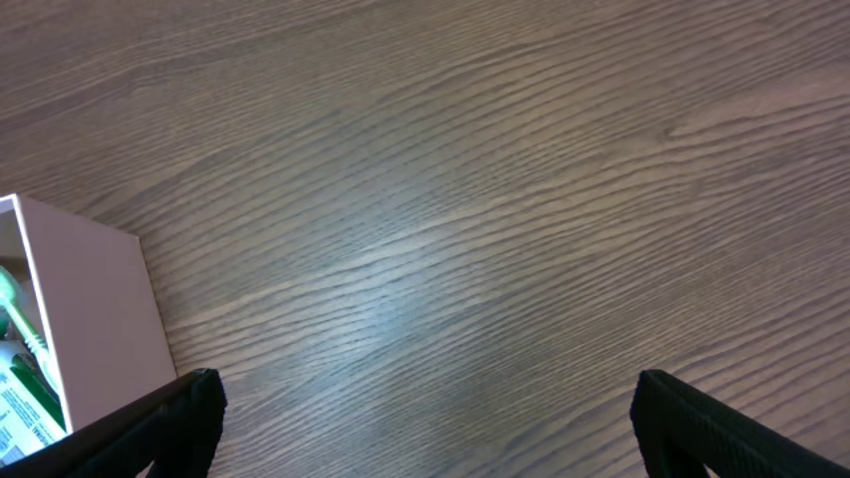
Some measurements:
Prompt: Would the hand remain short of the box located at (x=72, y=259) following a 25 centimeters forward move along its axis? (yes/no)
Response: No

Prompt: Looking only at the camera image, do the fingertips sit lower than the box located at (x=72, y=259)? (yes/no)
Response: Yes

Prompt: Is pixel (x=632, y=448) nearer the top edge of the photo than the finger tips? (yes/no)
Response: No

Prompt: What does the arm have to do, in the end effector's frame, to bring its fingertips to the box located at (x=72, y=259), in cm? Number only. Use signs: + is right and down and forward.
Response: -20.4, 4.4, 14.7

